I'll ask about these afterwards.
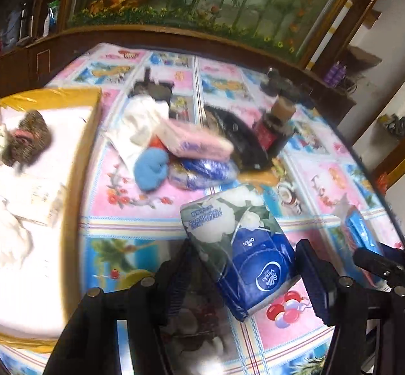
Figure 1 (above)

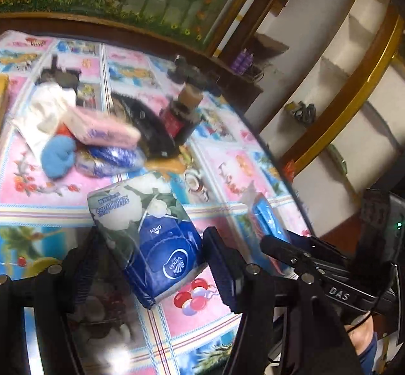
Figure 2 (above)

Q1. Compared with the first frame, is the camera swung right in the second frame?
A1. yes

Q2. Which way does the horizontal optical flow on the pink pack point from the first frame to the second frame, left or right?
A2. left

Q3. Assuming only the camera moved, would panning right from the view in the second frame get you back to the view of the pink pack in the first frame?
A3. no

